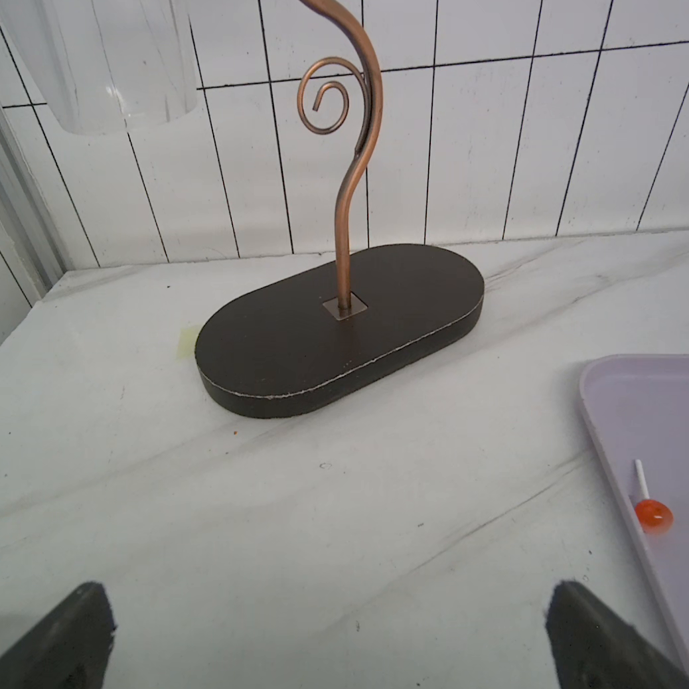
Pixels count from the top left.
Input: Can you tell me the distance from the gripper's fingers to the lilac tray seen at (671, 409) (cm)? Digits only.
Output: 23.6
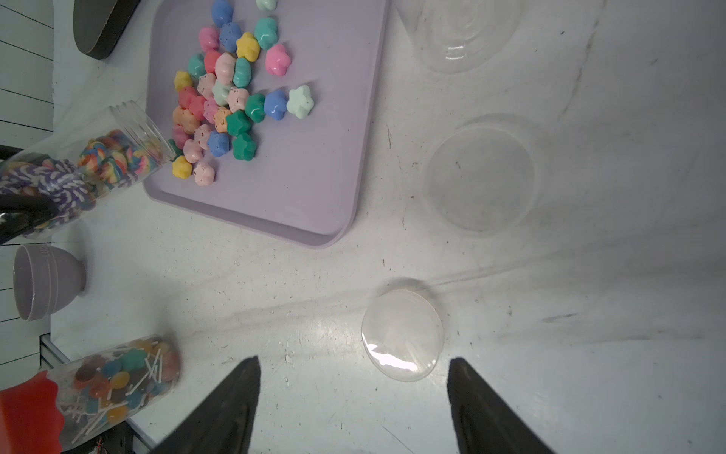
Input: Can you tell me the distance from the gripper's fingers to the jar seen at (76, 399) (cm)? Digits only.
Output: 31.3
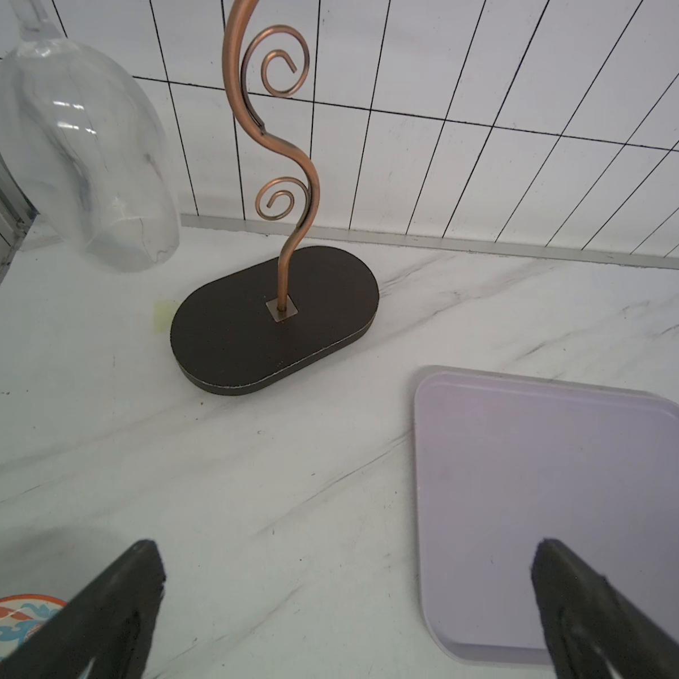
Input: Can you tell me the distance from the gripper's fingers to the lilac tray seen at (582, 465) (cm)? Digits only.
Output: 35.4
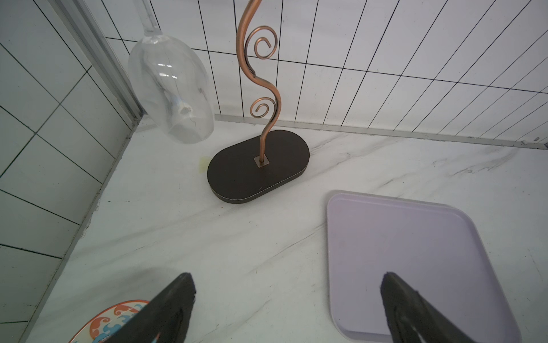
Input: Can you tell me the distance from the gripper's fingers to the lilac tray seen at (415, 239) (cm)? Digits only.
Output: 36.8
